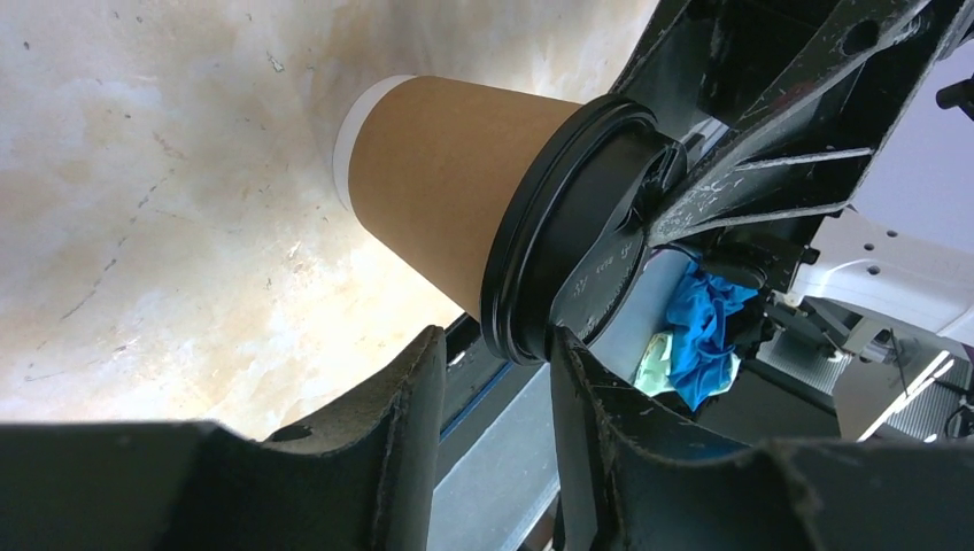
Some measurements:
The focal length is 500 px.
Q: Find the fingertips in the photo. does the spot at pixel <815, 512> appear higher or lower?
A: lower
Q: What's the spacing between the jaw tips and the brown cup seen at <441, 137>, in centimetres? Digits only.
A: 6.2
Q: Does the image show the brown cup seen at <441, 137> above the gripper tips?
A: yes
